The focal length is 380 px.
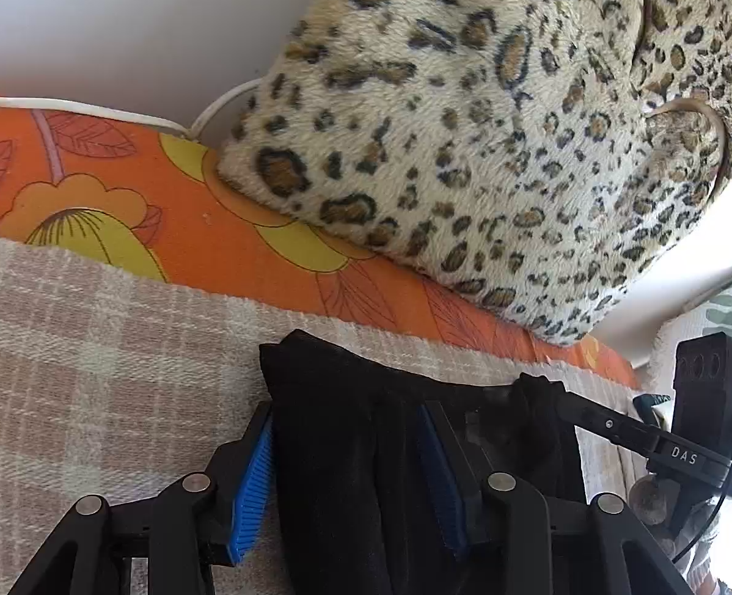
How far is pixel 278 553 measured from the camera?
9.8 cm

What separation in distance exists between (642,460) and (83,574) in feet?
1.631

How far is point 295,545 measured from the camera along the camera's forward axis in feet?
0.320

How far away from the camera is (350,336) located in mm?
163

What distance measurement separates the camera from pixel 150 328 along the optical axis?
0.108m

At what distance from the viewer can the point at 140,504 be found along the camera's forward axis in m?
0.065

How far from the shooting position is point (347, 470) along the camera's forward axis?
0.109m

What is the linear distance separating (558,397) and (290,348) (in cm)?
17.5

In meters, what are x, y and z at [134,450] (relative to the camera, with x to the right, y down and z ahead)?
(-0.067, 0.044, 0.088)

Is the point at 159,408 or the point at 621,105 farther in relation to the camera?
the point at 621,105

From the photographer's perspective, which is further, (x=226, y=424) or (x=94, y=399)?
(x=226, y=424)

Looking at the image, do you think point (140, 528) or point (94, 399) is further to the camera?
point (94, 399)

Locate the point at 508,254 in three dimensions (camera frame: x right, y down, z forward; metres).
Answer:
(0.089, -0.027, 0.223)

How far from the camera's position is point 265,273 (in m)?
0.155

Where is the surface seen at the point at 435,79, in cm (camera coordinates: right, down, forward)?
(3.2, -9.8, 14.7)

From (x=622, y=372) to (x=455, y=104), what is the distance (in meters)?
0.605

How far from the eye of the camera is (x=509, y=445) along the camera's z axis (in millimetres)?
189

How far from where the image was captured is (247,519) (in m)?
0.071

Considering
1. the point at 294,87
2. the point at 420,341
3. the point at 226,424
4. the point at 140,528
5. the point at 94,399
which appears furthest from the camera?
the point at 420,341

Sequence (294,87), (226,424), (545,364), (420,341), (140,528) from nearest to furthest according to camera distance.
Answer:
(140,528) → (226,424) → (294,87) → (420,341) → (545,364)

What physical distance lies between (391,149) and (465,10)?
7.6cm

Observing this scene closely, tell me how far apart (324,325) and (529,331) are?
20.3 centimetres

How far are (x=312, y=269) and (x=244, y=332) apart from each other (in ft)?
0.175
